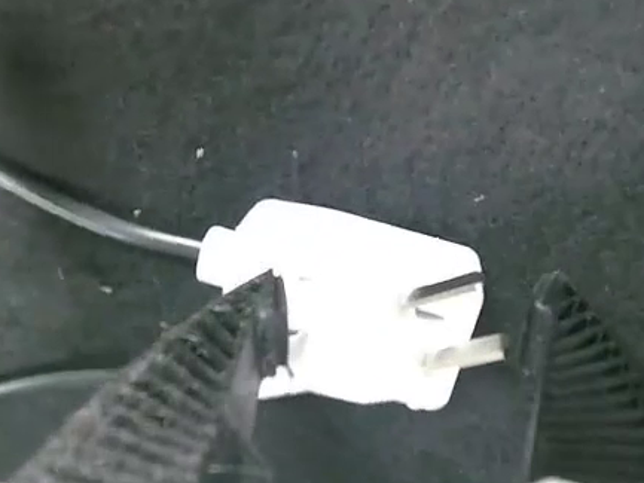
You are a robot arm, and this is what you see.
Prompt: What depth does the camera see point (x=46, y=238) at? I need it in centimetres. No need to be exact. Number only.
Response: 16

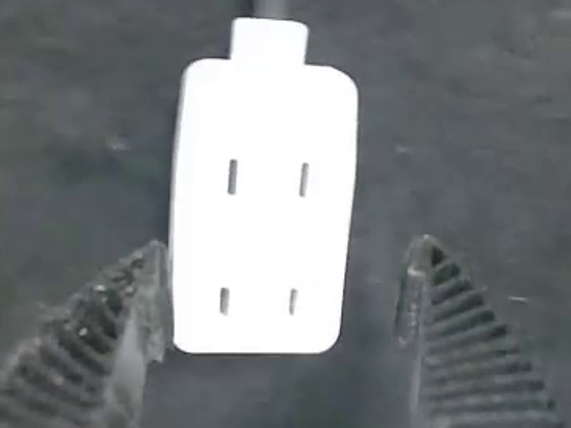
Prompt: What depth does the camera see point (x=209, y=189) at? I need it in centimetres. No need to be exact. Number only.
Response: 13

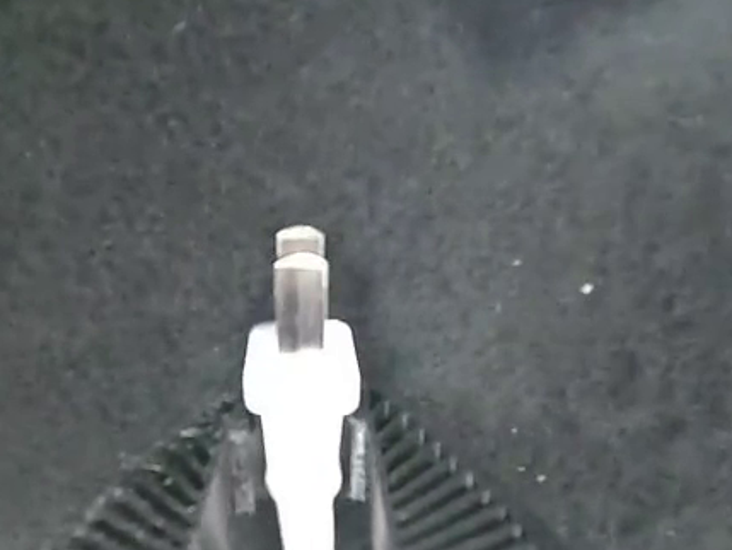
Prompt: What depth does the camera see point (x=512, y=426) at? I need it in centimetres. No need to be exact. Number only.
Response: 12

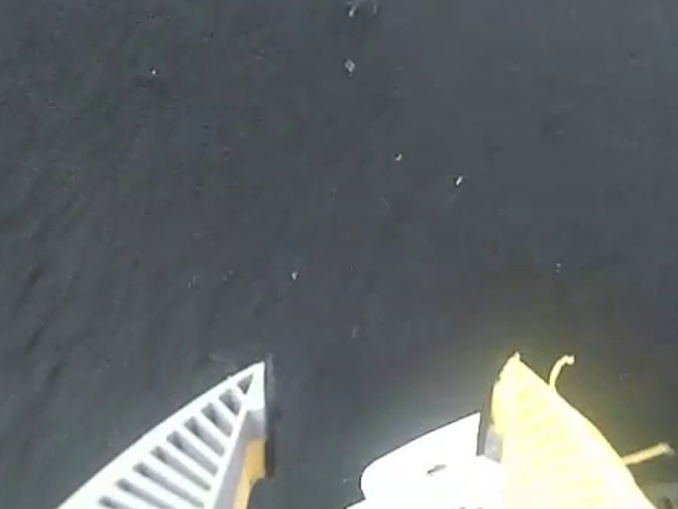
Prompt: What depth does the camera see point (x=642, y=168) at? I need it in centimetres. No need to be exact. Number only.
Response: 28

